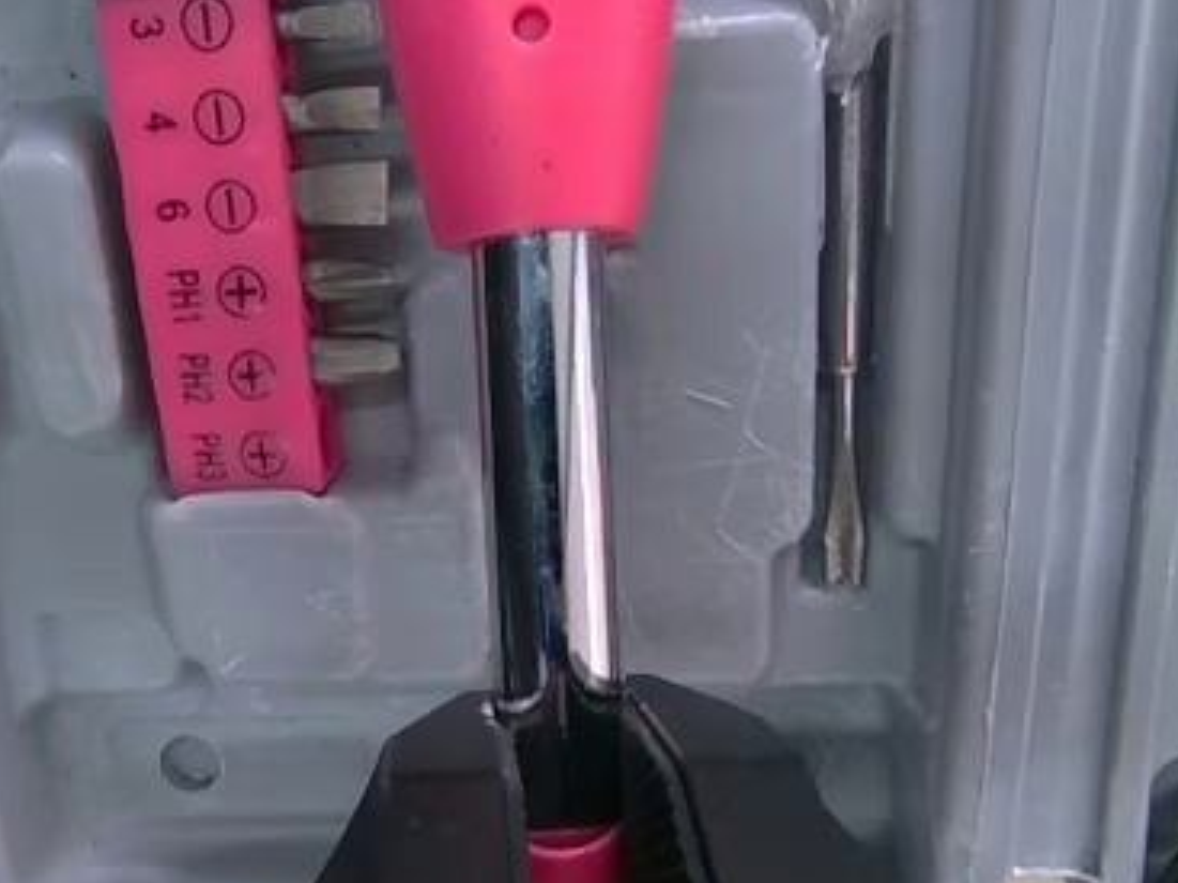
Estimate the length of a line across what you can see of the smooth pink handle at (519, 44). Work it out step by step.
Real size ≈ 2.0 cm
Endpoints: (393, 44), (669, 44)
Apparent size = 669 − 393 = 276 px
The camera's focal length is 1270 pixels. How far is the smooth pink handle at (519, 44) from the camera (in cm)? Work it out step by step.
Distance from the camera = focal length × real size / apparent size = 1270 × 2.0 / 276 = 9.2 cm
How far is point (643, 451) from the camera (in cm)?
11.8
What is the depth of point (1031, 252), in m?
0.106
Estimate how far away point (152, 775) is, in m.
0.145
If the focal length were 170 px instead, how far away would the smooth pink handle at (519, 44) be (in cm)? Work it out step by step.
Distance from the camera = focal length × real size / apparent size = 170 × 2.0 / 276 = 1.2 cm
